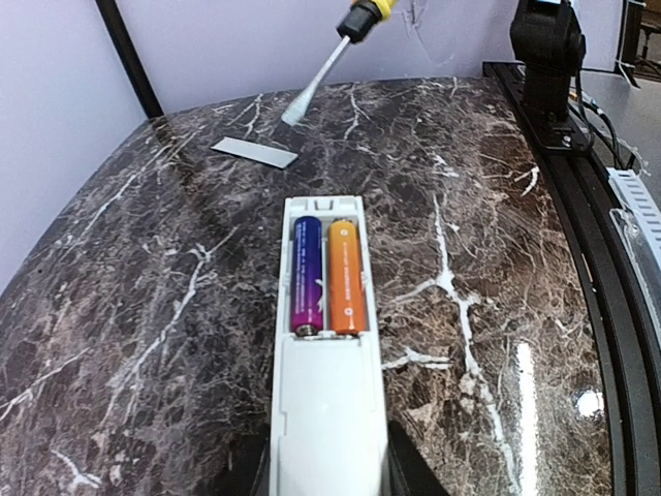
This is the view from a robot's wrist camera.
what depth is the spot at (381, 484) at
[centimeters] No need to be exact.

7

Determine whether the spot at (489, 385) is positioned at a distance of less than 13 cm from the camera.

no

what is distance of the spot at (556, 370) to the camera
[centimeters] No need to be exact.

19

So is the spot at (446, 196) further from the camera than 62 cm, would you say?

no

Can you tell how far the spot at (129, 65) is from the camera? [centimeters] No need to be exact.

65

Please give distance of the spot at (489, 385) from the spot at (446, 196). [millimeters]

184

